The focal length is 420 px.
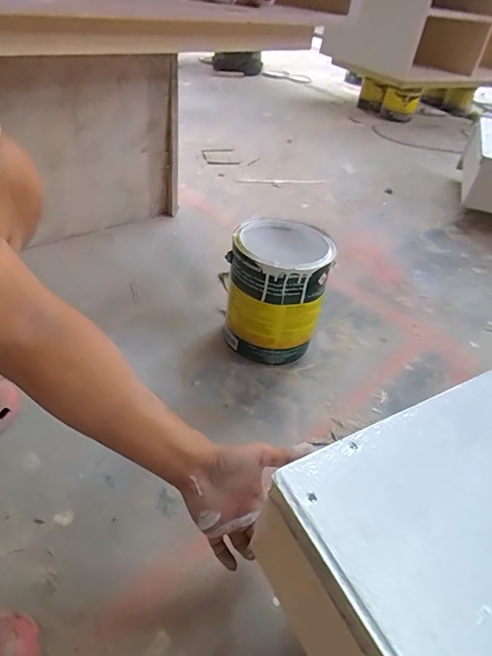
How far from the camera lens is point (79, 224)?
0.961 metres

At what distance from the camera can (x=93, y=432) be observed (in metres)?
0.403

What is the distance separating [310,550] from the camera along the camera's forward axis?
11.50 inches

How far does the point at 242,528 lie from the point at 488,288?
2.835 ft

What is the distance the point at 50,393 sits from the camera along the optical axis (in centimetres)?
38.2

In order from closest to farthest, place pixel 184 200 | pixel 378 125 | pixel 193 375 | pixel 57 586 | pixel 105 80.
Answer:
pixel 57 586, pixel 193 375, pixel 105 80, pixel 184 200, pixel 378 125

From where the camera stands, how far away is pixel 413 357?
783 millimetres

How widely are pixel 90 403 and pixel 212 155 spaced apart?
52.58 inches

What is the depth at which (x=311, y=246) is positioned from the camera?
0.707m

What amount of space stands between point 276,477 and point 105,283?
0.664m

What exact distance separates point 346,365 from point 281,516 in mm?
458

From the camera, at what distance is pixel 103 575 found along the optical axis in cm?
47.1

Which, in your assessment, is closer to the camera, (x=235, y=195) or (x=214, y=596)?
(x=214, y=596)

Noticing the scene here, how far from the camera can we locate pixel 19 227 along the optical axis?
0.419m

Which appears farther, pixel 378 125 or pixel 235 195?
pixel 378 125

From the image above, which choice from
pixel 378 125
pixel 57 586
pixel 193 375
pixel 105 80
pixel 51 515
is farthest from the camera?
pixel 378 125

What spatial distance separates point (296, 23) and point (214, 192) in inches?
18.14

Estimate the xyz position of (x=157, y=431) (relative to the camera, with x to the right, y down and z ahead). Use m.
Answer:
(-0.087, 0.102, 0.412)

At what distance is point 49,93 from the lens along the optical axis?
0.757 metres

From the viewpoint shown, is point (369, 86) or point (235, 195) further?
point (369, 86)

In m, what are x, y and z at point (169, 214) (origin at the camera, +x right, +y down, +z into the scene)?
(-0.205, -0.304, 1.121)

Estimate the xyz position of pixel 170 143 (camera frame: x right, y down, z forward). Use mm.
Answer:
(-177, -436, 990)

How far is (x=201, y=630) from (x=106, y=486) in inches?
7.94
